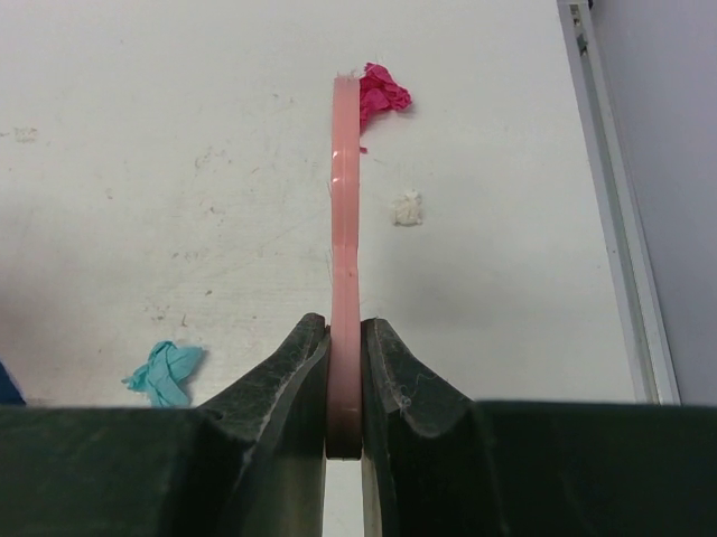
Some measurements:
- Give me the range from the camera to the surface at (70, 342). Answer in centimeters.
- Measured from the camera, the surface at (70, 342) is 36.6cm away.
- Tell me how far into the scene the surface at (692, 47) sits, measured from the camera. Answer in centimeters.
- Looking through the camera, the surface at (692, 47) is about 36.3cm away.
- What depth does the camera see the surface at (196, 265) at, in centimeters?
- The distance between the lens and the surface at (196, 265) is 38.8cm.
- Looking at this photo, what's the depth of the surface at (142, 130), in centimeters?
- The distance from the camera to the surface at (142, 130) is 44.3cm.
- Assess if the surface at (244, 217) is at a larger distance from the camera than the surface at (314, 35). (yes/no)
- No.
